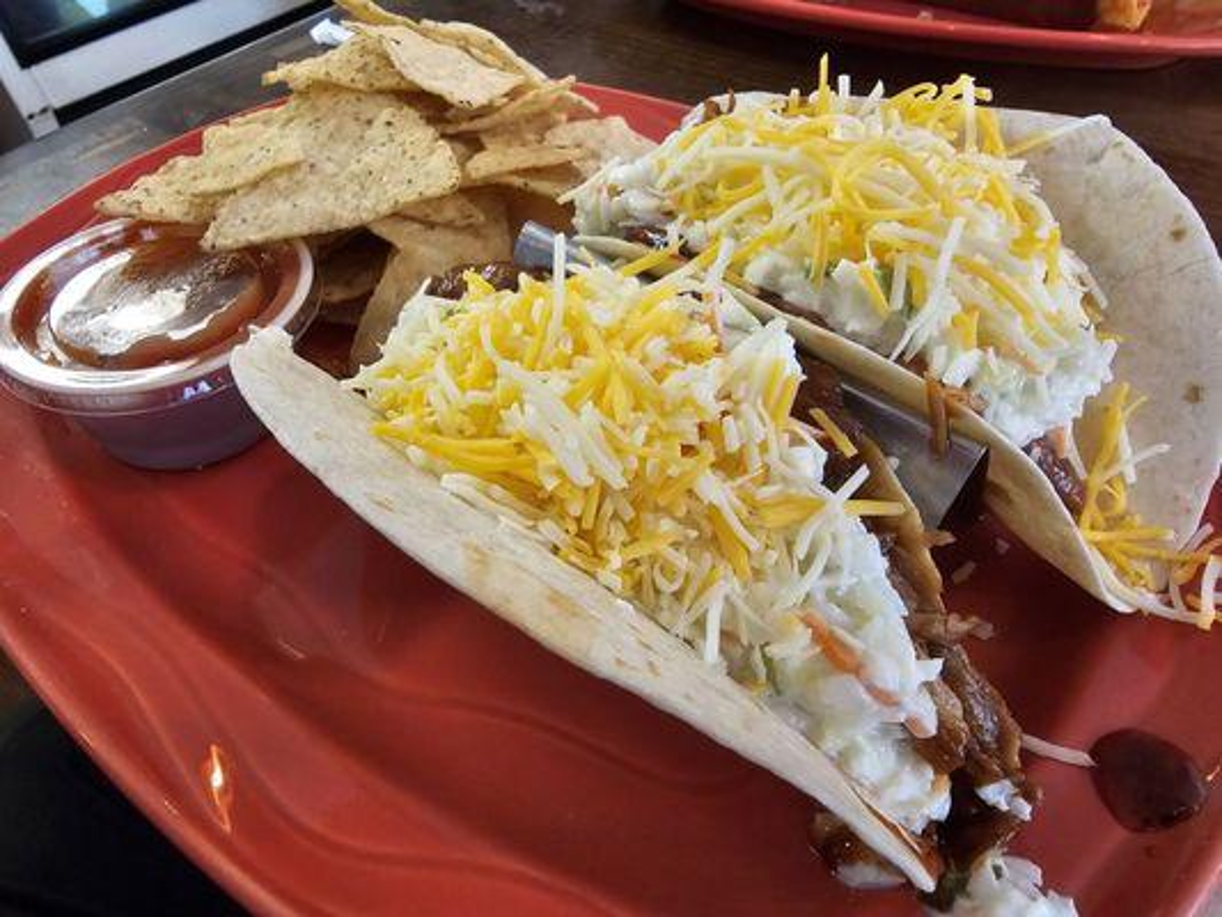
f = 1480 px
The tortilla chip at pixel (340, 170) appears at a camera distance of 343 mm.
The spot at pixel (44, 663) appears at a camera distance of 270 mm.
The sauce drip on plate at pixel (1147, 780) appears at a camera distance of 250 mm.
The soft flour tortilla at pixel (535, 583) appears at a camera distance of 232 mm.
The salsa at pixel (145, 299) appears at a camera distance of 324 mm.
